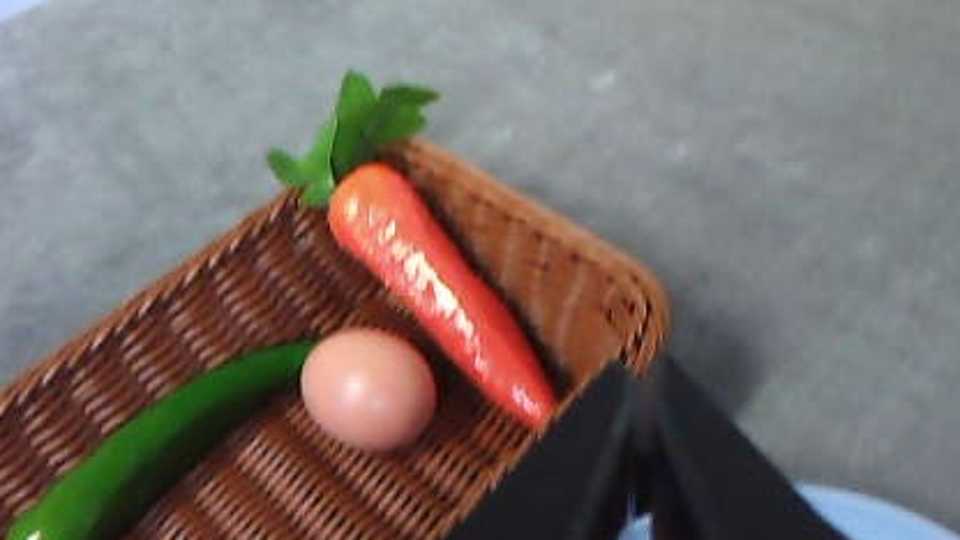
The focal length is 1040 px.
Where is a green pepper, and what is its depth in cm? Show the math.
Position in the image: (56, 536)
Edges: (107, 440), (156, 496)
Apparent size = √((156 - 107)² + (496 - 440)²) = 74 px
Real size ≈ 2.8 cm
Depth = focal length · real size / apparent size = 1040 · 2.8 / 74 = 39.4 cm
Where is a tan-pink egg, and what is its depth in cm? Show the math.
Position in the image: (365, 379)
Edges: (307, 357), (431, 419)
Apparent size = √((431 - 307)² + (419 - 357)²) = 139 px
Real size ≈ 5.5 cm
Depth = focal length · real size / apparent size = 1040 · 5.5 / 139 = 41.2 cm
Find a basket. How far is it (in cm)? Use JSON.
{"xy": [291, 525], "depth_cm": 39.6}
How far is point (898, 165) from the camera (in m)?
0.525
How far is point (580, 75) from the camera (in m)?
0.624
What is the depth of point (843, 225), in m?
0.499
